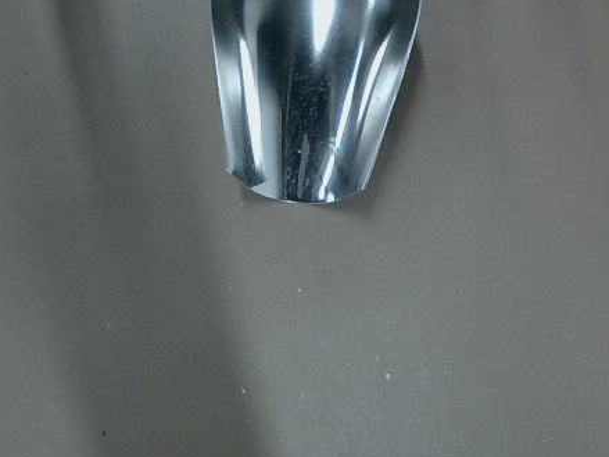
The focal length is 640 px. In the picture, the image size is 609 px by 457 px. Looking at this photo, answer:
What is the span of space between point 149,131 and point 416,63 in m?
0.144

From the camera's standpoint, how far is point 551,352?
339 millimetres

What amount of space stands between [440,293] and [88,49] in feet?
0.733

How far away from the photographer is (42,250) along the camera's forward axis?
0.340 m

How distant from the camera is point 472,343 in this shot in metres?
0.340

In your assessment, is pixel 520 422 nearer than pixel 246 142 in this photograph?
No

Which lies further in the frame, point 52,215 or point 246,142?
point 52,215

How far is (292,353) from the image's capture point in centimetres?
34.2

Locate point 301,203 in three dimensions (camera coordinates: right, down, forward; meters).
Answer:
(-0.001, -0.013, 0.335)

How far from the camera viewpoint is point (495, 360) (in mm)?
340

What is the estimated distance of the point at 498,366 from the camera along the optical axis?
1.117 feet

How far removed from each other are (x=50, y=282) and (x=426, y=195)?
0.665 feet

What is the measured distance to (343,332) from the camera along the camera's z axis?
0.341 metres

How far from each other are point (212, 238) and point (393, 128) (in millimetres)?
110

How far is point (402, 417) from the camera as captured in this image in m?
0.344

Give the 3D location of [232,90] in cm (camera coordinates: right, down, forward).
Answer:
(-3.4, -6.6, 30.4)

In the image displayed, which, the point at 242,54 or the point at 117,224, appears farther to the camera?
the point at 117,224

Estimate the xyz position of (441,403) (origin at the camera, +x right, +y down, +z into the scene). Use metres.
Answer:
(0.072, 0.092, 0.343)

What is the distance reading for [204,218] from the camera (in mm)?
337

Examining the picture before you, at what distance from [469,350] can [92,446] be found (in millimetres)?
206

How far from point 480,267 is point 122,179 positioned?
0.193 metres
